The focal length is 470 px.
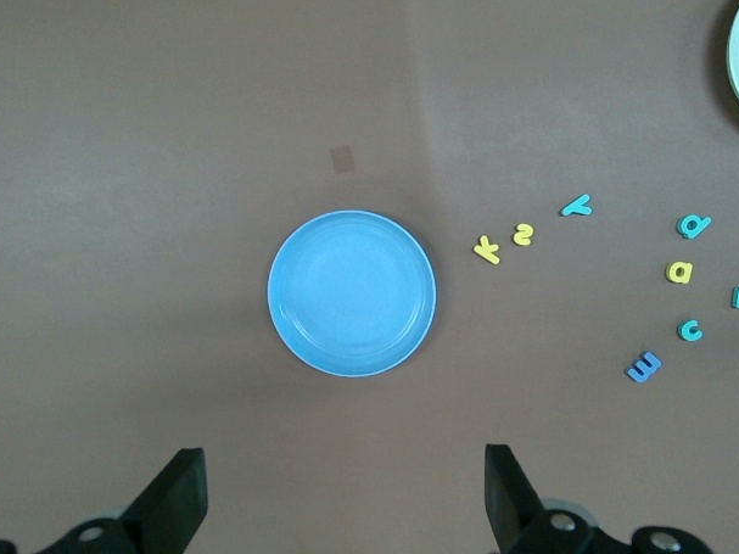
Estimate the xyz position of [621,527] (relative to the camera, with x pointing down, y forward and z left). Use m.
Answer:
(0.321, 0.593, -0.323)

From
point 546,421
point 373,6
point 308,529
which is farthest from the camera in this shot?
point 308,529

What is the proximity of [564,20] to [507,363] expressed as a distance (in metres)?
0.402

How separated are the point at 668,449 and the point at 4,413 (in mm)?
858

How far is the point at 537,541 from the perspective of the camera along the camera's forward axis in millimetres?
98

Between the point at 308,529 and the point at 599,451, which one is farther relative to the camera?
the point at 308,529

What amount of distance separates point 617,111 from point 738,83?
123mm

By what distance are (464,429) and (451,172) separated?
0.317m

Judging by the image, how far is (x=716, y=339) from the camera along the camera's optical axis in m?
0.555

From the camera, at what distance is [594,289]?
55.7 centimetres

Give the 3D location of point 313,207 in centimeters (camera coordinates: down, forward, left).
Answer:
(-8.3, 56.7, 6.7)

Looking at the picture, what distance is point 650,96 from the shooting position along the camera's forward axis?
20.73 inches

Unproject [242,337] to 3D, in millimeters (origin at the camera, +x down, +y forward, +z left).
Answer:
(76, 593, 158)

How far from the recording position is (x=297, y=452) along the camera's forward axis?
0.608 metres

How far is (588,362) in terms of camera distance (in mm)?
569

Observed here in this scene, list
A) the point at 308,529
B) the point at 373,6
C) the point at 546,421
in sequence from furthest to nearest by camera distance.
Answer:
the point at 308,529, the point at 546,421, the point at 373,6

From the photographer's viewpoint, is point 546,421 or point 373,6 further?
point 546,421

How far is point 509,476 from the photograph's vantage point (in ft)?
0.410

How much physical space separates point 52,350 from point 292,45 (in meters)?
0.488

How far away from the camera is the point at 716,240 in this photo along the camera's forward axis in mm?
541

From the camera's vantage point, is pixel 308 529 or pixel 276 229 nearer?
pixel 276 229

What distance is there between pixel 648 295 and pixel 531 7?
1.179 ft

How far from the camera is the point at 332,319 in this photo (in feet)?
1.891
